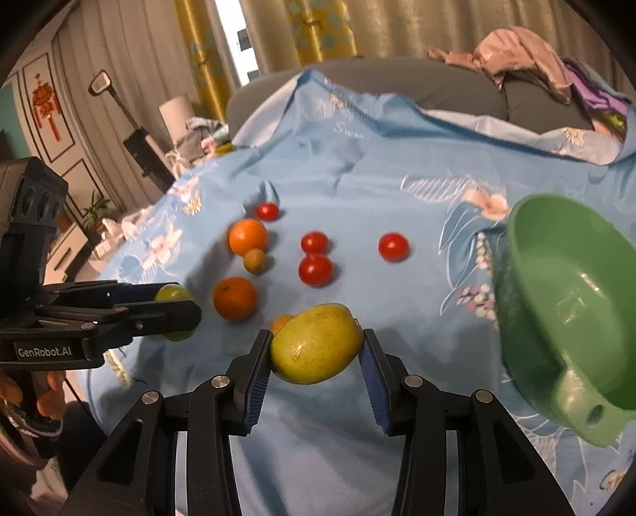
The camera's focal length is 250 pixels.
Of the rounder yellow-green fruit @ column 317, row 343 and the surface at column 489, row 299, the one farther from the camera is the surface at column 489, row 299.
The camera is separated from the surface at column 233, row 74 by 0.765 metres.
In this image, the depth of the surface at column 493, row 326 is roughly 0.129 metres.
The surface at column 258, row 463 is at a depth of 0.121 metres.
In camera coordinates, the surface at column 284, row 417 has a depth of 0.141 metres.
